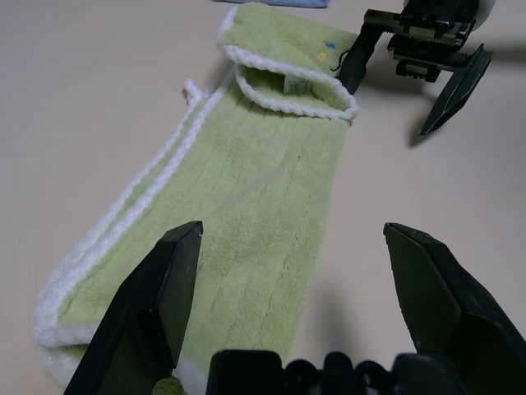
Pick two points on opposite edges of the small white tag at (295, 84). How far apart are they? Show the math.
True span ≈ 2.1 cm
Edge pixels: (283, 84), (309, 84)
Span in pixels = 309 - 283 = 26 px
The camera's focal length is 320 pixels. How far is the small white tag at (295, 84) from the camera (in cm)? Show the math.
Distance from the camera = focal length × true span / span in pixels = 320 × 2.1 / 26 = 25.8 cm
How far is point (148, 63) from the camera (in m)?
0.32
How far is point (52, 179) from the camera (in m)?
0.21
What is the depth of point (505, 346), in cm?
6.4
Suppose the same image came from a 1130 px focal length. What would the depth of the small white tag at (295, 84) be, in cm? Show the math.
Distance from the camera = focal length × true span / span in pixels = 1130 × 2.1 / 26 = 91.3 cm
